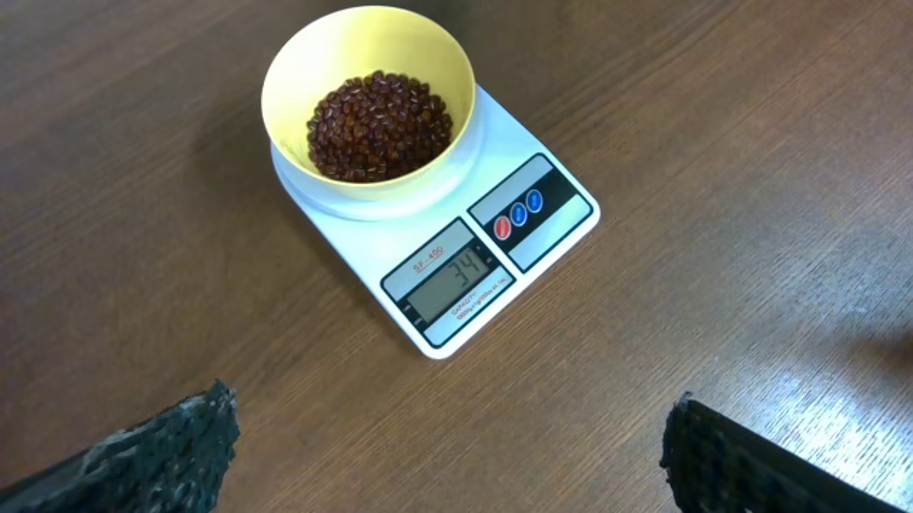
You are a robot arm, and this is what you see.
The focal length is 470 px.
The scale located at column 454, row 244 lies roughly twenty-one centimetres from the fingertips.
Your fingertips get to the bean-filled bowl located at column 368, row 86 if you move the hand six centimetres left, four centimetres up and twenty-five centimetres forward.
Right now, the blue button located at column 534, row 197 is twenty-three centimetres from the gripper tips.
